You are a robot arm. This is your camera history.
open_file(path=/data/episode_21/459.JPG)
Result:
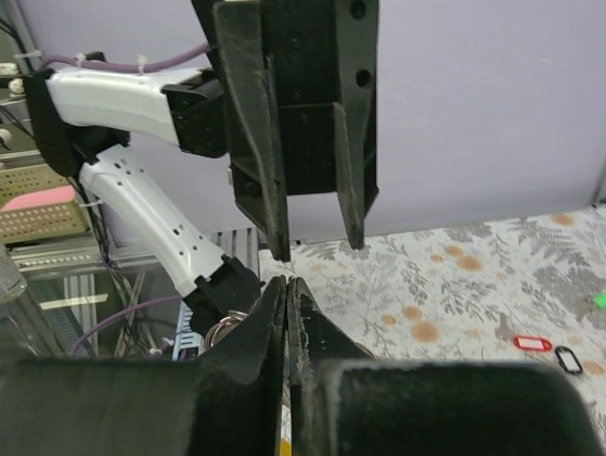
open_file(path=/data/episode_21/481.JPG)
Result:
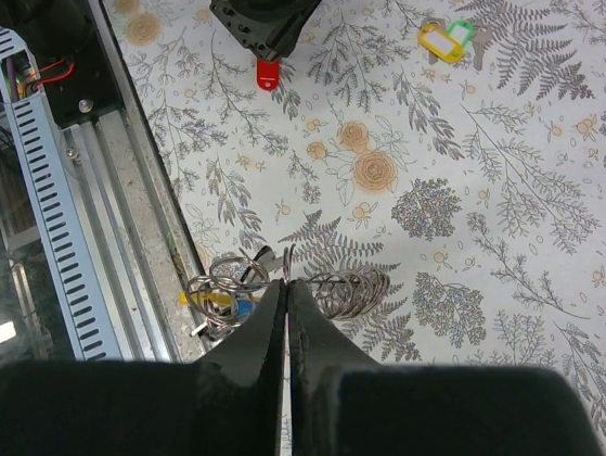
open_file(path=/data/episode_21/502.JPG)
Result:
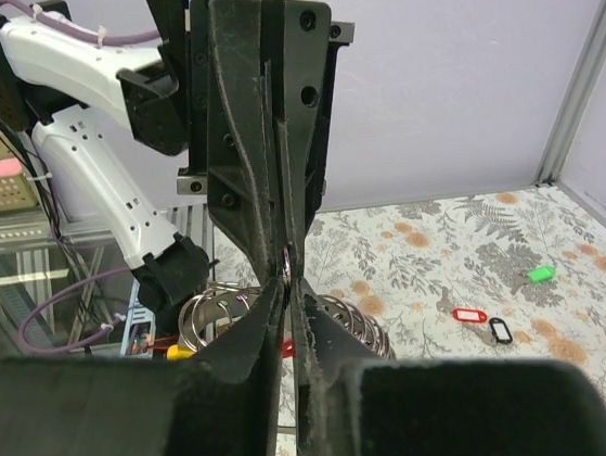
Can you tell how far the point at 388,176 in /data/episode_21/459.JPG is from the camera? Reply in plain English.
82.7 cm.
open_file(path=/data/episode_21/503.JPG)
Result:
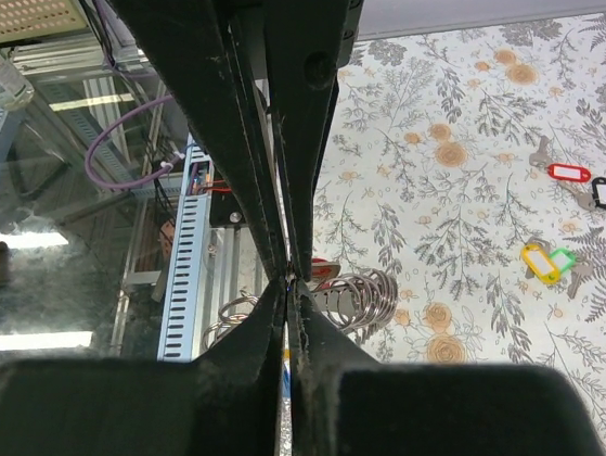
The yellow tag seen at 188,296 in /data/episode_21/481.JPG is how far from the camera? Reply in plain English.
It's roughly 36.3 cm from the lens.
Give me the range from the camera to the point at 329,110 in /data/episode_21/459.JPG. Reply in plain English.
I'd say 22.6 cm.
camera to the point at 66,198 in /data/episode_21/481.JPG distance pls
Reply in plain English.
Around 40.7 cm.
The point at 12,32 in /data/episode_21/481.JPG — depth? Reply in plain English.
Around 45.5 cm.
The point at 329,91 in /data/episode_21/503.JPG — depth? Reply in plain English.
Approximately 10.8 cm.
